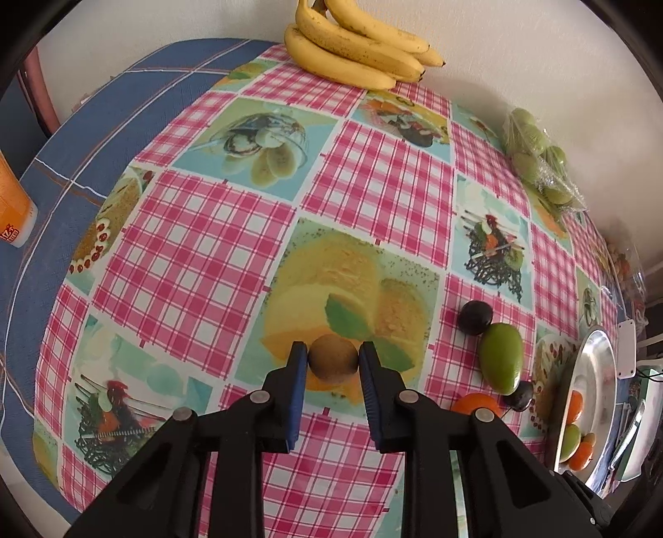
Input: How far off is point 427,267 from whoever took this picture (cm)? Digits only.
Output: 18.2
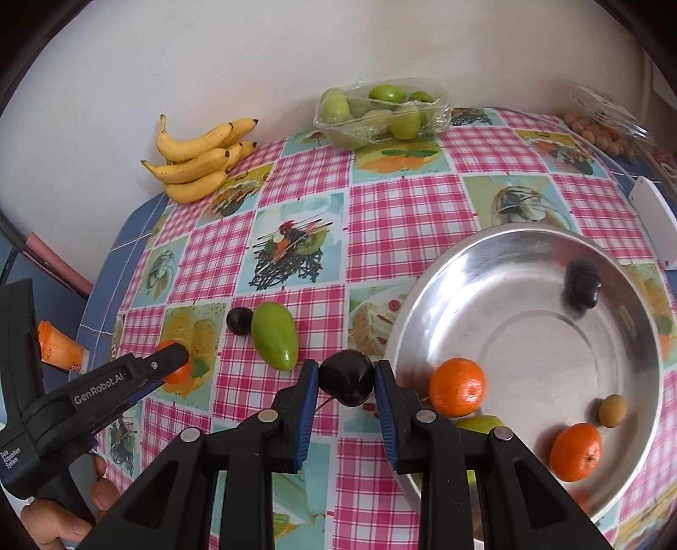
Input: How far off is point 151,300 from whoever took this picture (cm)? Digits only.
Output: 30.6
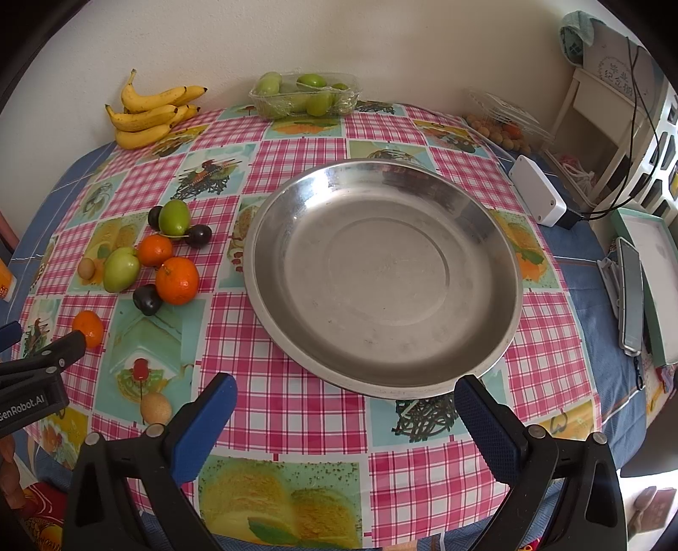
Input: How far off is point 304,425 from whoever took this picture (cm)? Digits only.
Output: 15.2
